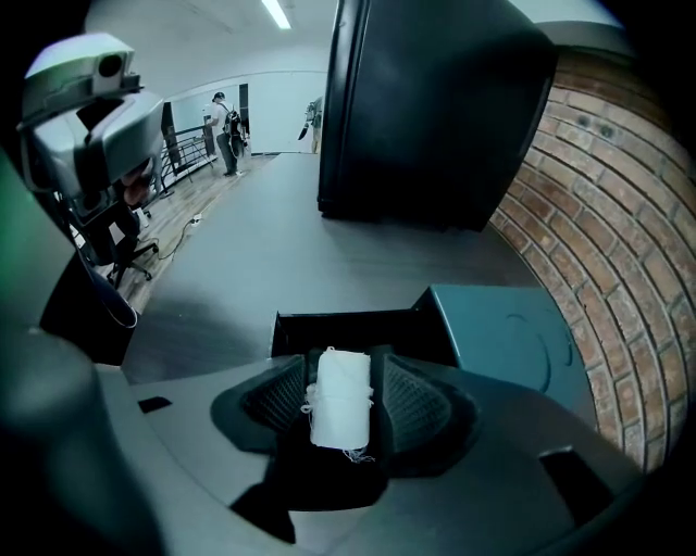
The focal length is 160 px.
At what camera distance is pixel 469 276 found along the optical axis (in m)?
0.252

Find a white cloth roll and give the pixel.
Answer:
[342,396]

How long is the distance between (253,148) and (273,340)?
4.485 m

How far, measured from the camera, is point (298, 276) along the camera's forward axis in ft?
0.680

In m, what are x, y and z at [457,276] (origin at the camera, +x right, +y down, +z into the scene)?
(0.189, 0.002, 0.247)

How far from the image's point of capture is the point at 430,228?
336 millimetres

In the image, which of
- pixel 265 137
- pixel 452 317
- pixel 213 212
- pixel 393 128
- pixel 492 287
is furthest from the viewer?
pixel 265 137

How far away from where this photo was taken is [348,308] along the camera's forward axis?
18.6 cm

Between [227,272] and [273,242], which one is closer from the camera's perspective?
[227,272]

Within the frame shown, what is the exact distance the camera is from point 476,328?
0.105 metres

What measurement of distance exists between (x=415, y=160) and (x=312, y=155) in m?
0.632

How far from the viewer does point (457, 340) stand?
99mm

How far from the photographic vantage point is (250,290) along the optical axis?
184 millimetres

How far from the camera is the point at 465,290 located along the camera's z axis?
0.422 feet

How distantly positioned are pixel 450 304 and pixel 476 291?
4.2 centimetres

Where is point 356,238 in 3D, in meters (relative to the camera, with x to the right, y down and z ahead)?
(0.018, -0.062, 0.273)

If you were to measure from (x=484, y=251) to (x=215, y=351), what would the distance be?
513mm

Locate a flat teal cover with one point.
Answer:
(511, 341)

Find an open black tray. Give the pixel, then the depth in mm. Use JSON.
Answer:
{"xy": [326, 326], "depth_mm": 130}

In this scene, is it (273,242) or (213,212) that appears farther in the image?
(213,212)
